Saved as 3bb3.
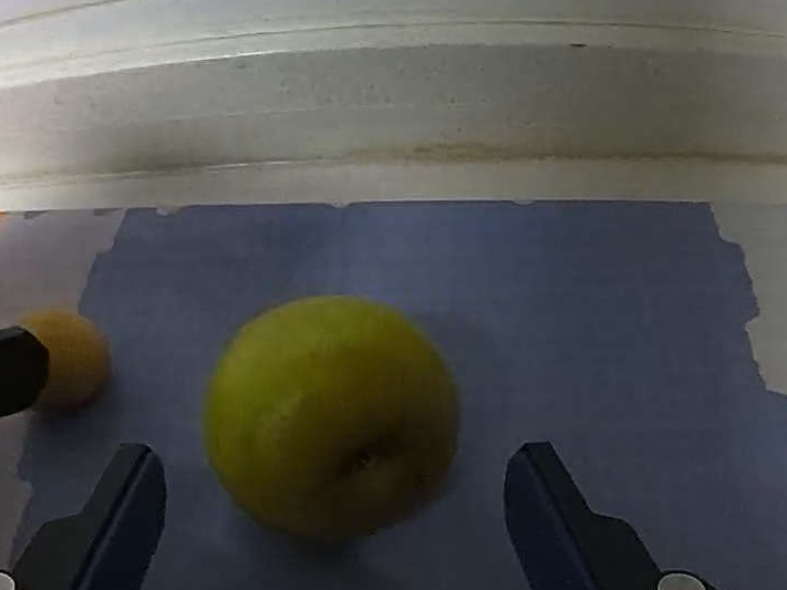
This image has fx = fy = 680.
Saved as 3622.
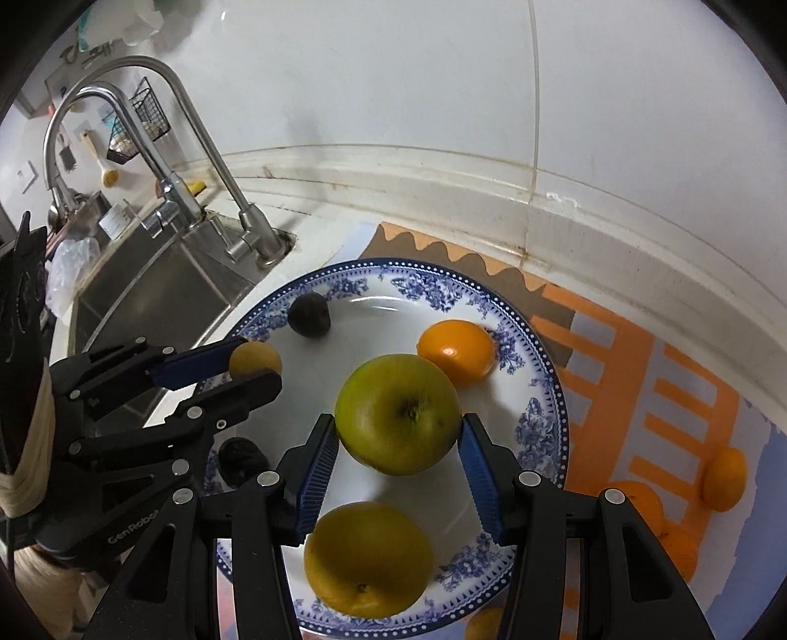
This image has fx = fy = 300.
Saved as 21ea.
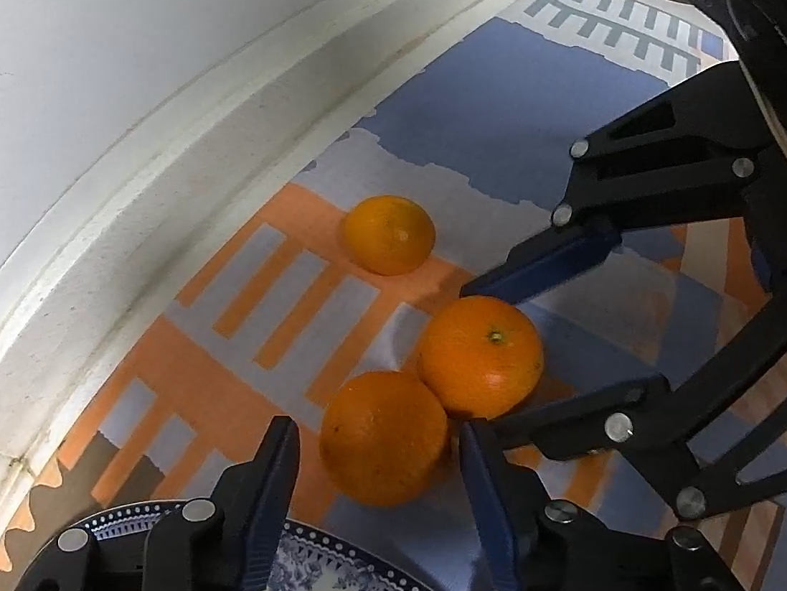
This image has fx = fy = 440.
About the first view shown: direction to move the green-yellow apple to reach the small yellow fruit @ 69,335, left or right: left
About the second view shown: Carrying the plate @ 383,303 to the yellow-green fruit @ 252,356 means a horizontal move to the left in the frame.
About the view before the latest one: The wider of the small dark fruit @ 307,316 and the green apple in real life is the green apple.
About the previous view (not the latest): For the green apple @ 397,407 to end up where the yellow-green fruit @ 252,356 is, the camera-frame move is 74 mm left, 13 mm up and 46 mm forward.
